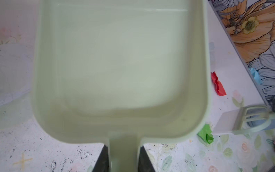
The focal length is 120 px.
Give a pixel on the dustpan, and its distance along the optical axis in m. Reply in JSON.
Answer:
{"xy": [119, 63], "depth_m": 0.097}

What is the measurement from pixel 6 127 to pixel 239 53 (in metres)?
0.909

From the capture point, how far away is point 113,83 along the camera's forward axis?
9.5 centimetres

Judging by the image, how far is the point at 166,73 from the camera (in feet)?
0.330

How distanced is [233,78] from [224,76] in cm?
4.0

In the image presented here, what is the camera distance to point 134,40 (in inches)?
3.82

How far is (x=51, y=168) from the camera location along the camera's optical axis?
9.20 inches

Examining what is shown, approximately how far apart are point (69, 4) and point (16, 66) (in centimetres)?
30.0

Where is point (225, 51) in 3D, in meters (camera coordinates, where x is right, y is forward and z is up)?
(0.364, 0.538, 0.136)

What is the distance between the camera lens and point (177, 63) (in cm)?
10.2

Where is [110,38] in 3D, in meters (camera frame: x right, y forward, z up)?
(-0.023, 0.096, 0.037)

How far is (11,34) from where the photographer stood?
0.873ft

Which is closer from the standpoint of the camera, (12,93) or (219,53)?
(12,93)

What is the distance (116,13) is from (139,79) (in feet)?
0.176

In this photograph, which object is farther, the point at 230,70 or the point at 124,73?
the point at 230,70

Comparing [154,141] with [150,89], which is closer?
[154,141]

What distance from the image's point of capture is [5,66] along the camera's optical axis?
0.245 meters

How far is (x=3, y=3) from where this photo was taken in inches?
10.91
